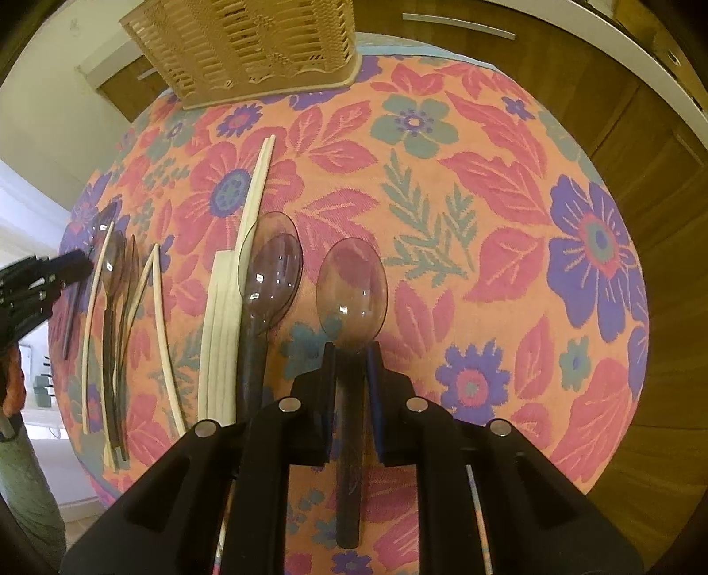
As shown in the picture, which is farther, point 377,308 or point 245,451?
point 377,308

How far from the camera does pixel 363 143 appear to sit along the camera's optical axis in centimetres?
15.9

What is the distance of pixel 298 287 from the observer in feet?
0.451

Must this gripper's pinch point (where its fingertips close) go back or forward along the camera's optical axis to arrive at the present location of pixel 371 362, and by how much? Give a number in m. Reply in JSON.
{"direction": "back", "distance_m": 0.025}

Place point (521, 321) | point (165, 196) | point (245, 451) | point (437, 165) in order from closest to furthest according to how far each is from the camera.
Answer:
point (245, 451)
point (521, 321)
point (437, 165)
point (165, 196)

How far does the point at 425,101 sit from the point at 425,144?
5.1cm

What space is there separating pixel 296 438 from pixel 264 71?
0.800ft

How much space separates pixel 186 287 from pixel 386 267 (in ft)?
0.400

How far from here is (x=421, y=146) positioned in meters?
0.154

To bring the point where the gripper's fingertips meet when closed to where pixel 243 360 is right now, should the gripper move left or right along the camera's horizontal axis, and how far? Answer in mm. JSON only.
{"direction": "left", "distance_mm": 57}

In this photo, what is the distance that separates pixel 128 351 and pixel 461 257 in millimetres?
227

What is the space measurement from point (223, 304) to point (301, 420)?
0.090 m

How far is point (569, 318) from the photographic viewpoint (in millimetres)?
118

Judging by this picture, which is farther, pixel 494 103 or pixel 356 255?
pixel 494 103

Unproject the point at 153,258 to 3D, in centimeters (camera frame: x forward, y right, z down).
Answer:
(15.5, -14.2, -2.0)

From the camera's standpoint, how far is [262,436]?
0.063 m

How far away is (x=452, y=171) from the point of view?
14.7 cm

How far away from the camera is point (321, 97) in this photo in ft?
0.580

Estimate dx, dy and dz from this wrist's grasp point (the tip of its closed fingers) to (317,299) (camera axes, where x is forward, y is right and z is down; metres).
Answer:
(0.008, -0.019, -0.031)

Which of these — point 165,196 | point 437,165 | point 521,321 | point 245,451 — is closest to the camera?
point 245,451

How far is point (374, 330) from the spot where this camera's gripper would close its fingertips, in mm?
19

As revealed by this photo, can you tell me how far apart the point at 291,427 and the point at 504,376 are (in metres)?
0.105

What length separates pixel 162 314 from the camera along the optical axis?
144 mm

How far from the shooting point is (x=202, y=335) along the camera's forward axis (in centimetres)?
13.9

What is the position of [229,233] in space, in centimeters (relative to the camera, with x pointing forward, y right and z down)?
(15.3, -7.6, -3.3)

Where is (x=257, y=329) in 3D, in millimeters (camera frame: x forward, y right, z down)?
(131, -48, 21)

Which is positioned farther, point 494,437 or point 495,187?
point 495,187
